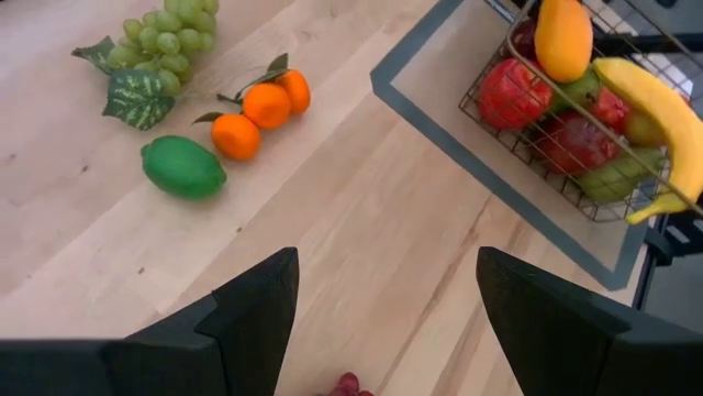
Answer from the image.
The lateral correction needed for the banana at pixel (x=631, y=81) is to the right.
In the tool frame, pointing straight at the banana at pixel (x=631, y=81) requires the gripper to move up.
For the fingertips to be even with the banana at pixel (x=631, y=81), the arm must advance 31 centimeters.
